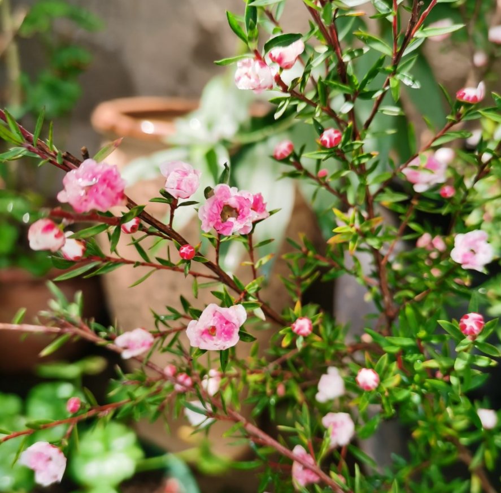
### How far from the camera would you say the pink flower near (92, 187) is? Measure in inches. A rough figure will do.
7 inches

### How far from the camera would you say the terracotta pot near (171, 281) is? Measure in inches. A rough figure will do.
18 inches

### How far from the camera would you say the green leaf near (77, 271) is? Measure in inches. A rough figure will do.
8 inches

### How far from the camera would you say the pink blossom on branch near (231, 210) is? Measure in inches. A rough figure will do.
9 inches

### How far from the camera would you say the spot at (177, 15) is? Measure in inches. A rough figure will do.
26 inches

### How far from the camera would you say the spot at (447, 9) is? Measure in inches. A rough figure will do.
16 inches

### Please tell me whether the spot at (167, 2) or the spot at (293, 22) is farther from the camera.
The spot at (167, 2)

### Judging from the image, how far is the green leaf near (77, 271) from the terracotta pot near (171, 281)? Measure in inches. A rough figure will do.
10 inches

